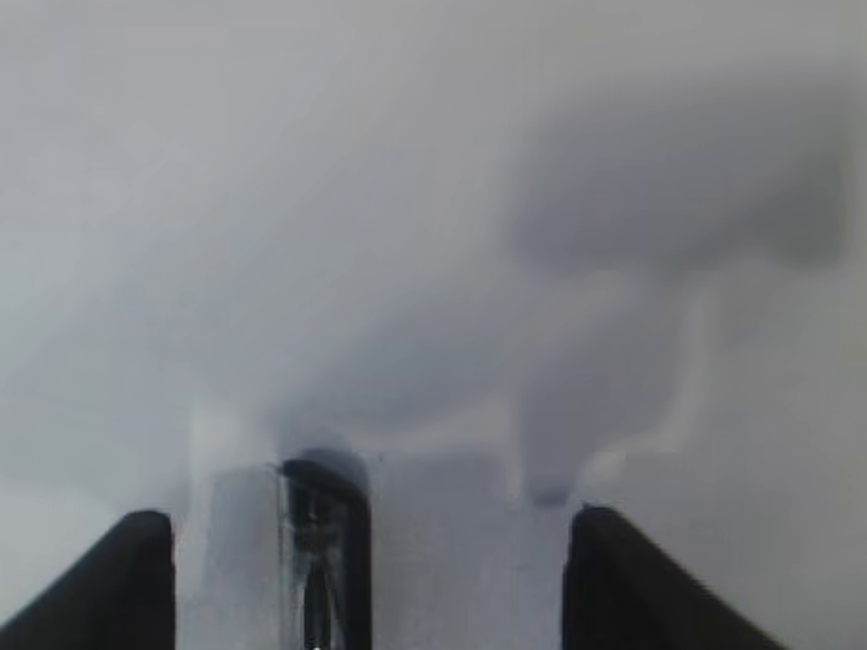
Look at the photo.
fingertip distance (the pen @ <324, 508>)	1.6cm
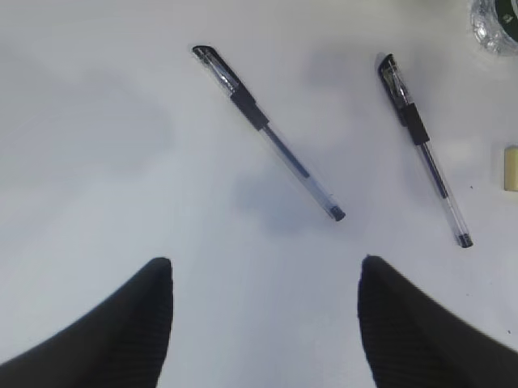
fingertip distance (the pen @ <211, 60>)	18.2cm
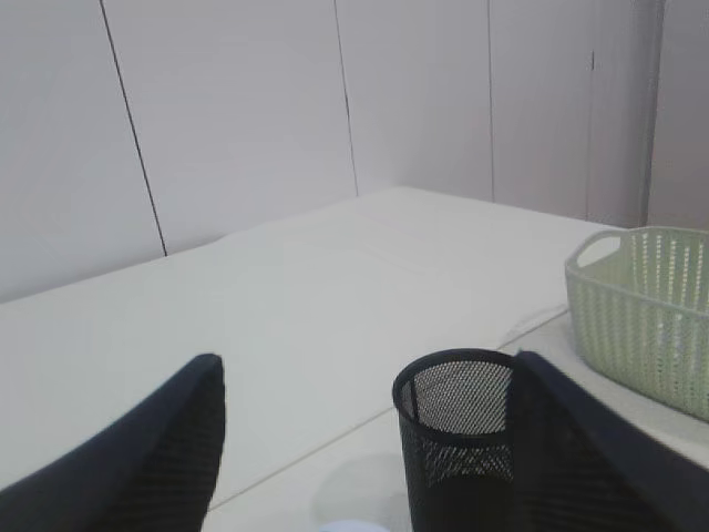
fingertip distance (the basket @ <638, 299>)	33.9cm
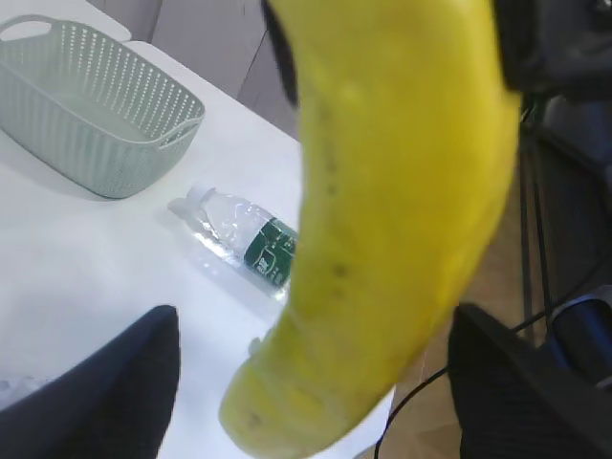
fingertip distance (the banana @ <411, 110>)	6.7cm
